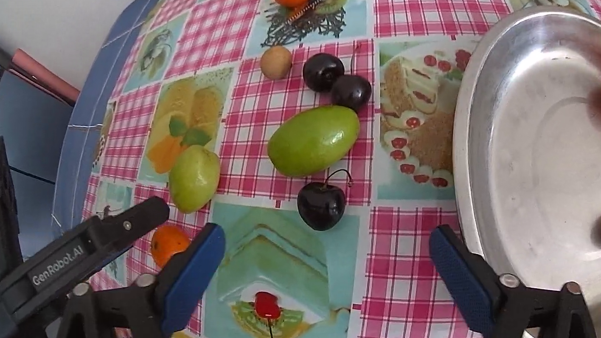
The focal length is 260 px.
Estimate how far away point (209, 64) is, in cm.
24.2
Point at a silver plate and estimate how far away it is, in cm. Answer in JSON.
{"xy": [532, 191], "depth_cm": 12.0}
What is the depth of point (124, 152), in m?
0.256
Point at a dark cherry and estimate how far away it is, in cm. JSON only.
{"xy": [321, 206], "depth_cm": 14.1}
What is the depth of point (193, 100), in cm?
23.3
